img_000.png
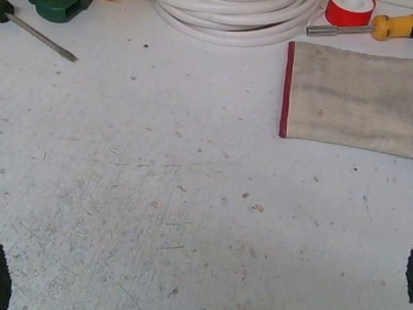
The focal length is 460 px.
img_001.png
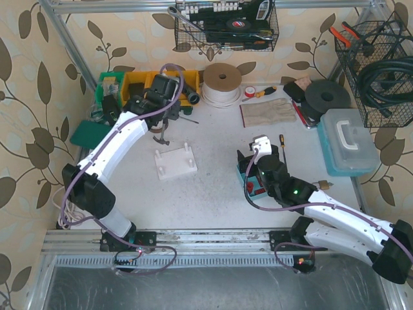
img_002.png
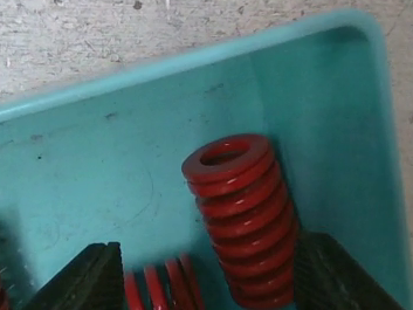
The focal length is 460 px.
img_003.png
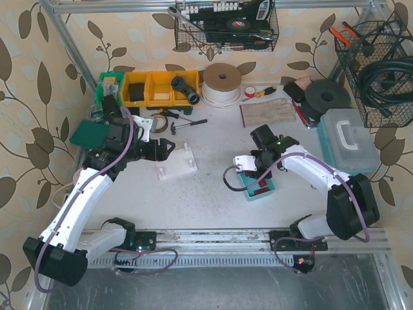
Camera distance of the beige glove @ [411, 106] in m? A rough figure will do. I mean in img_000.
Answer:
0.39
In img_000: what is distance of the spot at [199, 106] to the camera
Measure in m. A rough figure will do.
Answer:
0.40
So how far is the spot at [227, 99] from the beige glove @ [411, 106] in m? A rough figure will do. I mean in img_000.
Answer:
0.16
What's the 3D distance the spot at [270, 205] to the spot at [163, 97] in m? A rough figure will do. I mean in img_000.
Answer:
0.14
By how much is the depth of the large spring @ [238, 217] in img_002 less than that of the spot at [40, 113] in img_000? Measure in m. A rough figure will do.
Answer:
0.24
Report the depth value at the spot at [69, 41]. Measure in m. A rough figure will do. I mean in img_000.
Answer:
0.44
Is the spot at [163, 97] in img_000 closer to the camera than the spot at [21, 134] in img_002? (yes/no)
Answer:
no
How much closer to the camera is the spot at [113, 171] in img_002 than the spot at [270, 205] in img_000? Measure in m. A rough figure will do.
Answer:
0.19
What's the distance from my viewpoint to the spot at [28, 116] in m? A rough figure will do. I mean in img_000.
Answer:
0.38
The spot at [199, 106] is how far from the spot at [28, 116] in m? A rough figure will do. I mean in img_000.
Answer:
0.15
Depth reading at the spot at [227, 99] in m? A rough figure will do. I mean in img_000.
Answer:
0.41
